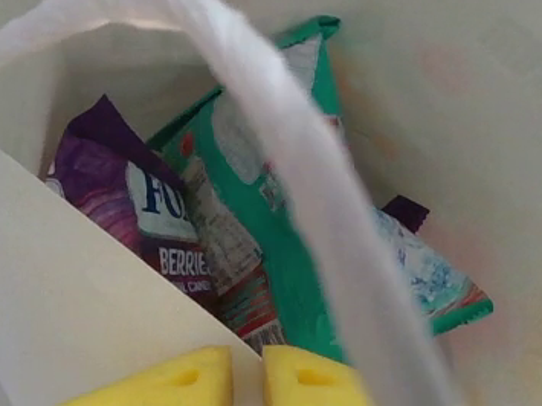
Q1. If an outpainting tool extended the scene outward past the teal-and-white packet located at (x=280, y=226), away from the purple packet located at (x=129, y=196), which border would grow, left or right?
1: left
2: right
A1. 2: right

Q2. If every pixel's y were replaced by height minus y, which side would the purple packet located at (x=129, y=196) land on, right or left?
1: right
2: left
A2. 2: left

